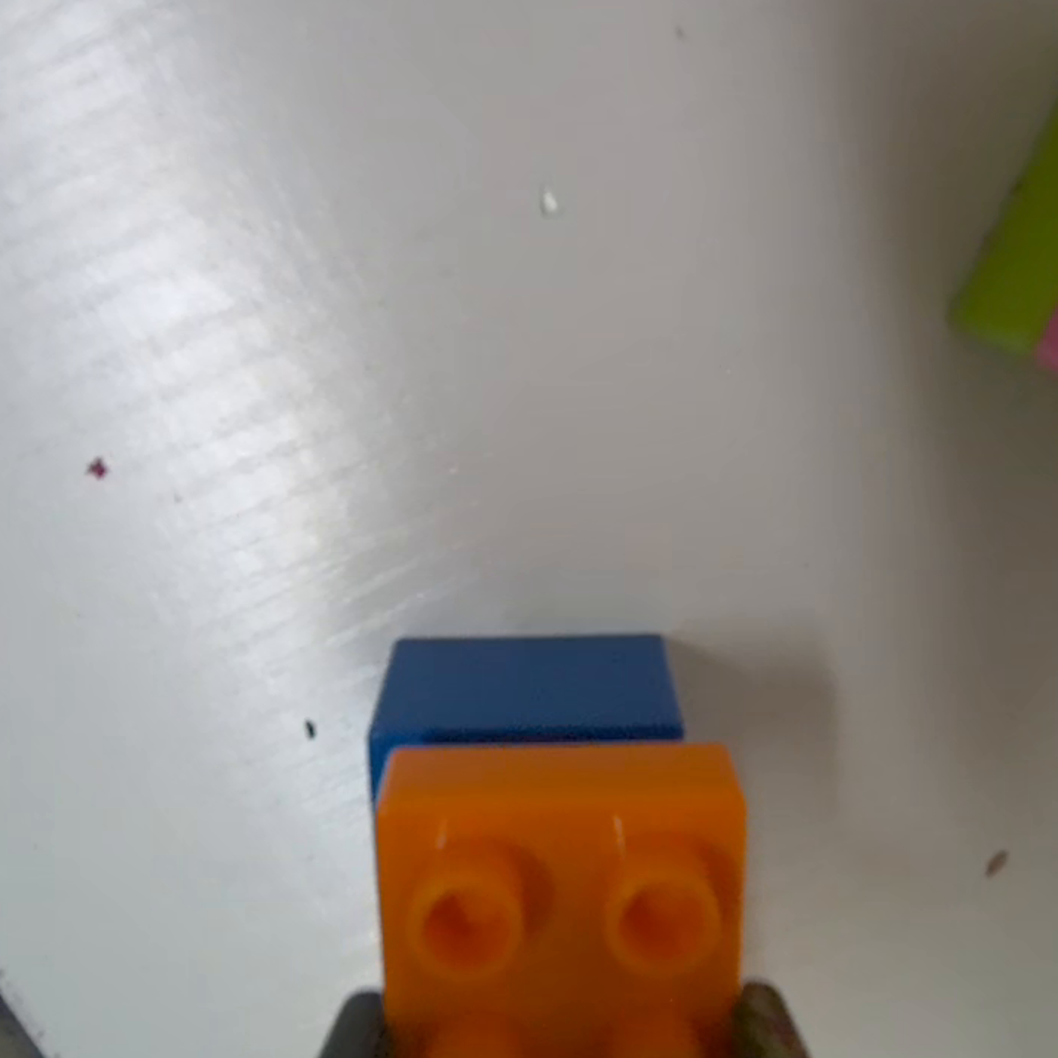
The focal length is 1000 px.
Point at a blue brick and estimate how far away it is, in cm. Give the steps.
Pixel: (526, 681)
Edge pixels: (370, 725), (668, 663)
Span in the image = sqrt((668 - 370)**2 + (725 - 663)**2) = 304 px
Actual span ~ 3.4 cm
Distance from the camera = focal length * actual span / span in the image = 1000 * 3.4 / 304 = 11.2 cm
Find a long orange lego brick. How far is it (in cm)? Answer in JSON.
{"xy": [560, 929], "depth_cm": 8.5}
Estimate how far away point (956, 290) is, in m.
0.112
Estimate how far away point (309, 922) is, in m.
0.131
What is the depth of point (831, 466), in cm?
11.7
